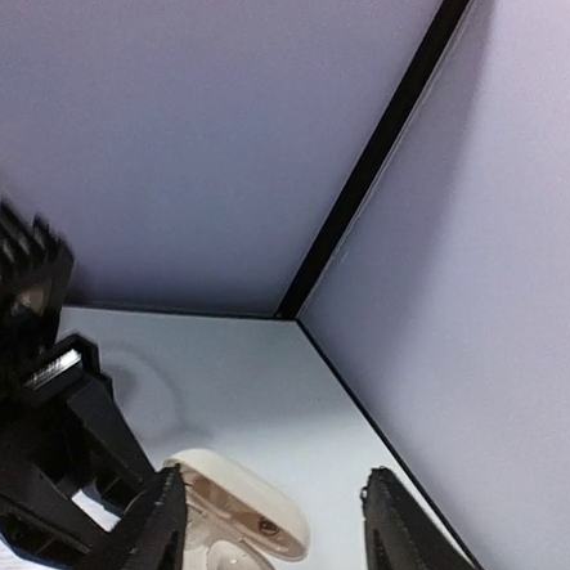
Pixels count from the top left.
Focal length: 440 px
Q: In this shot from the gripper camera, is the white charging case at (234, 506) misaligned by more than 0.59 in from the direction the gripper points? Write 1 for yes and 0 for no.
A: 1
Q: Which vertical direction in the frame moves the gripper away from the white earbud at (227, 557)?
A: Up.
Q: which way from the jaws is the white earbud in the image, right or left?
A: Left.
